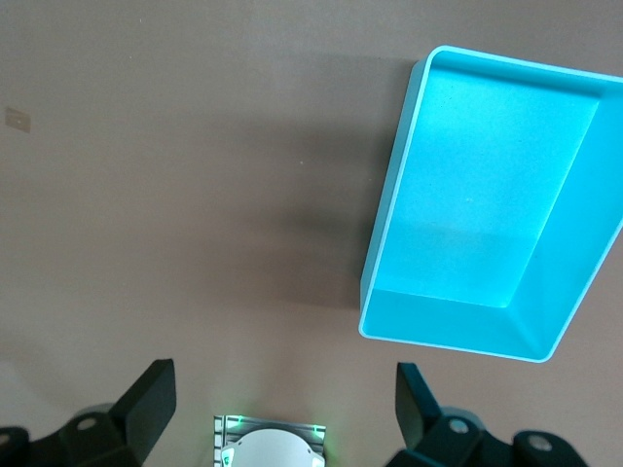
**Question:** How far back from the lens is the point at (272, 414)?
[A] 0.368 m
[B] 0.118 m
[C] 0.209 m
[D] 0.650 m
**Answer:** D

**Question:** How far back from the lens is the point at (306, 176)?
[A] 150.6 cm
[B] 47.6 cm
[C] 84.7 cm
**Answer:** B

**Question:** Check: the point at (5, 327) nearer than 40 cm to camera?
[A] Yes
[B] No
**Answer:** B

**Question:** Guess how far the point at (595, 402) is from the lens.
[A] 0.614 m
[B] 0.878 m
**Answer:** A

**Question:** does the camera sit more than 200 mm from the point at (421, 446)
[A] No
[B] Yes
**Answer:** A

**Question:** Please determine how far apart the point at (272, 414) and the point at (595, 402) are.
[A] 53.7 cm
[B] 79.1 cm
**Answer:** A

